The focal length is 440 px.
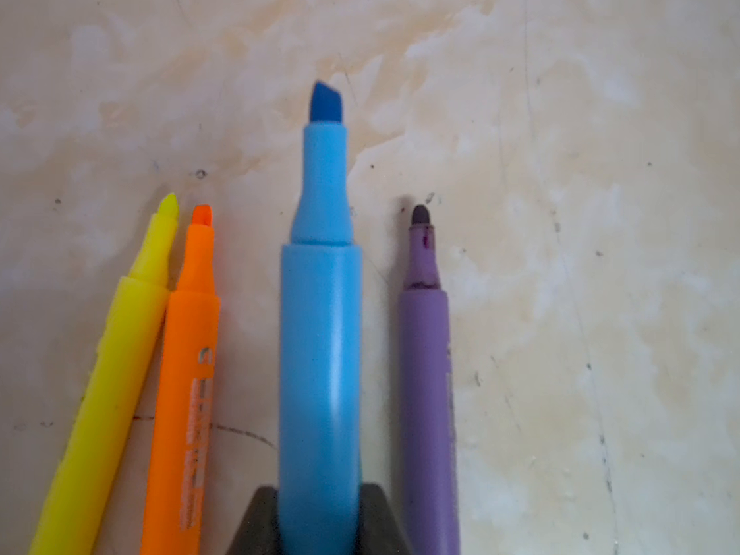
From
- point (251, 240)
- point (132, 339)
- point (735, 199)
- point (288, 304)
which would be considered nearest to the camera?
point (288, 304)

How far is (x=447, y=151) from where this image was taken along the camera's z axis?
0.154 m

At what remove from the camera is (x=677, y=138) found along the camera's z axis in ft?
0.554

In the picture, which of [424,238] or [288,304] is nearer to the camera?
[288,304]

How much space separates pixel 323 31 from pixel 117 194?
0.290ft

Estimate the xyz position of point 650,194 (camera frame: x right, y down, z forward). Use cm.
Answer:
(9.4, -2.7, 16.4)

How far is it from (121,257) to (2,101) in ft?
0.215

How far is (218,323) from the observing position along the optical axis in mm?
133

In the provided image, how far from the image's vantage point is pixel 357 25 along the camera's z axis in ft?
0.511

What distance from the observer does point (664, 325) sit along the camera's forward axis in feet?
0.516

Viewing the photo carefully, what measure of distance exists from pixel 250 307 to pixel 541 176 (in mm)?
106

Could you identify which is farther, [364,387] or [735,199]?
[735,199]

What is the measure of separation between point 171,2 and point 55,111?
54 millimetres

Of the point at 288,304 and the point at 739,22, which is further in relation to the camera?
the point at 739,22

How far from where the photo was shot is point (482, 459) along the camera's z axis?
0.141 m

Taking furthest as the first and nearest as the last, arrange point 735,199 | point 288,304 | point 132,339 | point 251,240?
1. point 735,199
2. point 251,240
3. point 132,339
4. point 288,304

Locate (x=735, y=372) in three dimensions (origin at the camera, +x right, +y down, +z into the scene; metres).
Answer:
(0.115, 0.028, 0.159)

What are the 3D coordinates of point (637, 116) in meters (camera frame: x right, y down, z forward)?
(0.093, -0.053, 0.168)

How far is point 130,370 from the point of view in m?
0.118

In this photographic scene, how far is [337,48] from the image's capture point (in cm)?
15.3

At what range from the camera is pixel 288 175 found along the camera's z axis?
144 millimetres

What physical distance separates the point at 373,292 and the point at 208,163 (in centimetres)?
6.7

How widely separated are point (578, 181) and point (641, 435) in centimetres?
7.8
